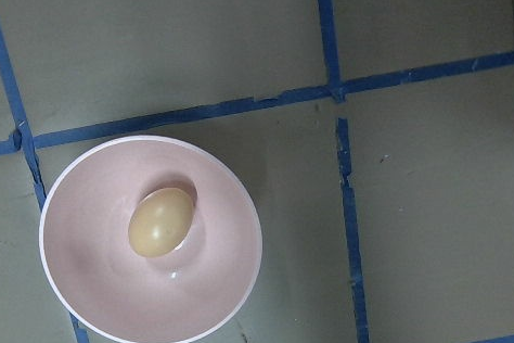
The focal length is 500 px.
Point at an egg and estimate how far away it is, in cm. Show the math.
Pixel: (163, 218)
Opposite edges: (143, 257), (177, 189)
Span in the image = sqrt((177 - 143)**2 + (257 - 189)**2) = 76 px
Actual span ~ 5.6 cm
Depth = focal length * actual span / span in the image = 500 * 5.6 / 76 = 36.8 cm
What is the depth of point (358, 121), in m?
0.385
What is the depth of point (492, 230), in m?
0.413
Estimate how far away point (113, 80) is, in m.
0.374
